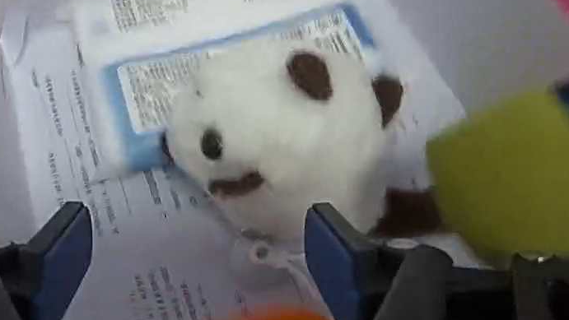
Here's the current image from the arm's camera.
- How far should the jaws open to grab the white plush, in meters? Tell me briefly.
- It measures about 0.08 m.
- Camera-to-white plush range, in meters? Tell me briefly.
- I'd estimate 0.19 m.
